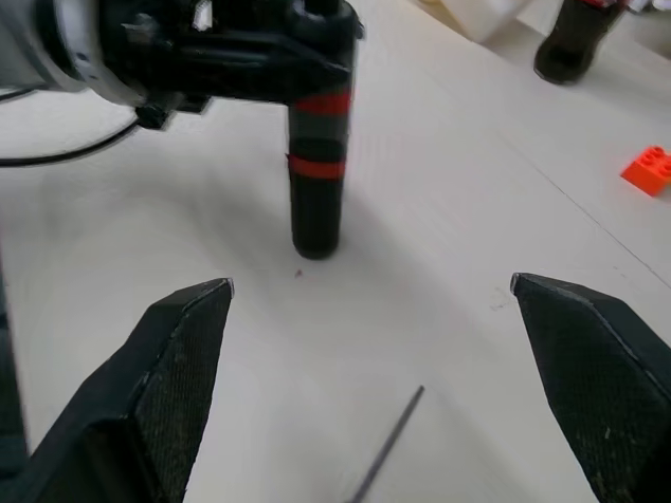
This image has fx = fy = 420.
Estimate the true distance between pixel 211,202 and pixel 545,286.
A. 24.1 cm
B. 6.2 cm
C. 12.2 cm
A.
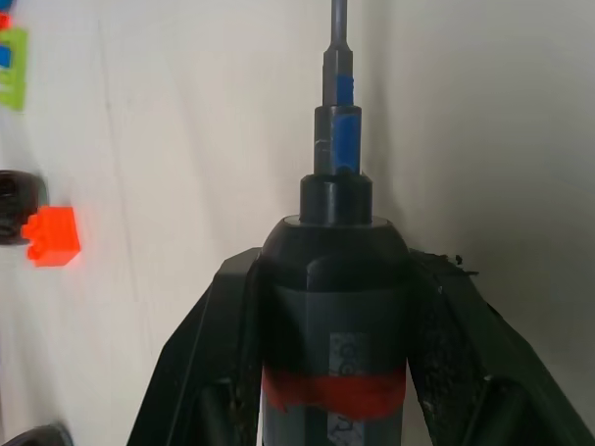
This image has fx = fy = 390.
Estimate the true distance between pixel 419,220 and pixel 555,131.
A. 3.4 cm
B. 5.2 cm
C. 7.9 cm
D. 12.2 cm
A.
